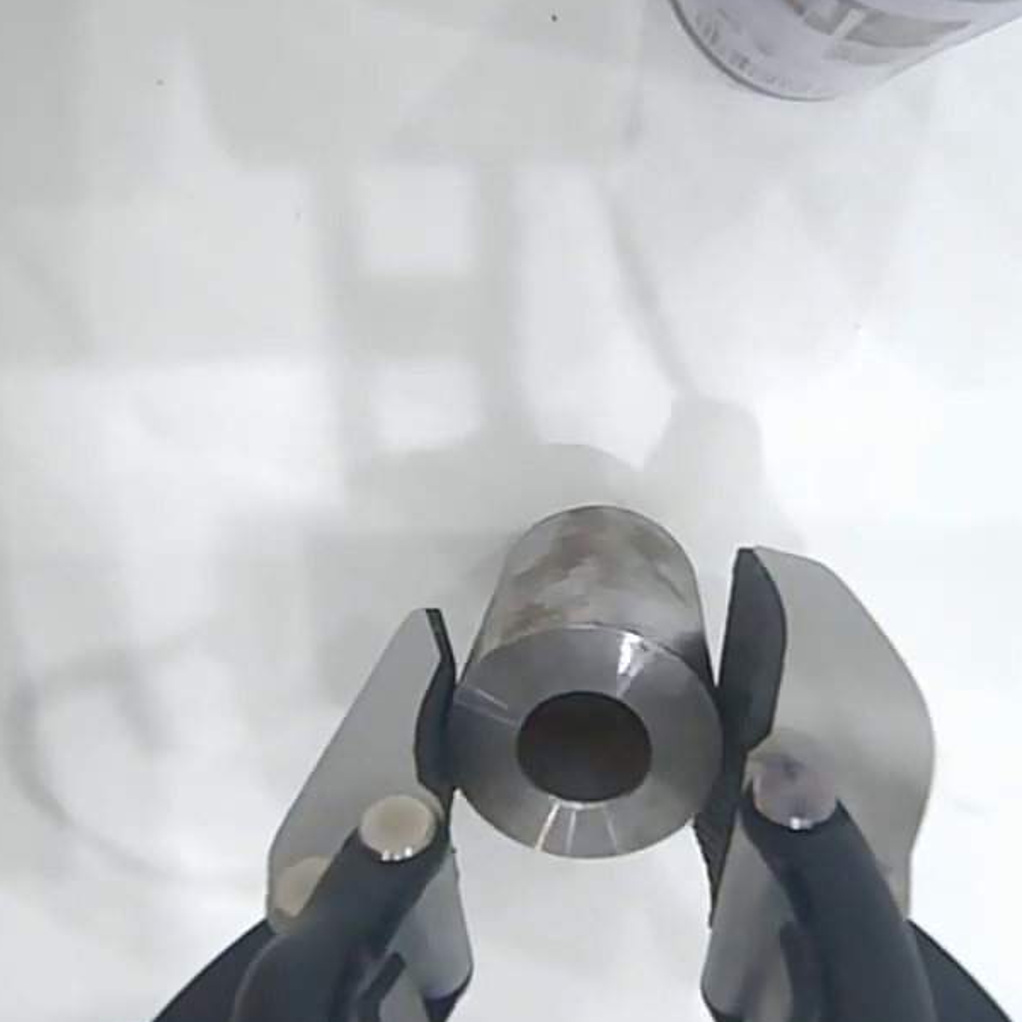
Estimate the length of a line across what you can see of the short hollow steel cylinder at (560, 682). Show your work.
True span ≈ 3.1 cm
Endpoints: (460, 682), (709, 682)
Apparent span = 709 − 460 = 249 px
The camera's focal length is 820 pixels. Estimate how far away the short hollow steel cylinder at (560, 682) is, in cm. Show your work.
Distance = focal length × true span ÷ apparent span = 820 × 3.1 ÷ 249 = 10.2 cm
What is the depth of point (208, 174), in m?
0.126
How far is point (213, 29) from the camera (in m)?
0.118
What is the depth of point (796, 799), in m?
0.083
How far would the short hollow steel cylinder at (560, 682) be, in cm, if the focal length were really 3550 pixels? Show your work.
Distance = focal length × true span ÷ apparent span = 3550 × 3.1 ÷ 249 = 44.2 cm
